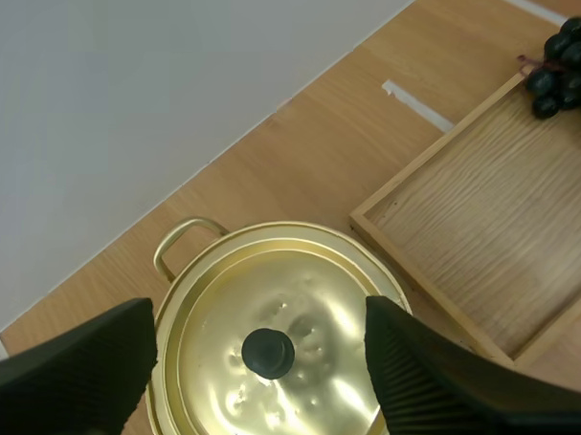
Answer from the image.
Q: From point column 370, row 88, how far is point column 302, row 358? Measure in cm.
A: 27.7 cm
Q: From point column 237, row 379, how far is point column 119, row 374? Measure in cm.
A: 14.5 cm
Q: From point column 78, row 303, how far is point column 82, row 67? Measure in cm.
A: 22.1 cm
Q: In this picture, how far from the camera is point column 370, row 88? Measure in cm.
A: 37.7 cm
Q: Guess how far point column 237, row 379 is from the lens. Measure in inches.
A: 8.8 in
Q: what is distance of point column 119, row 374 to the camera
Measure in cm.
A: 9.2 cm
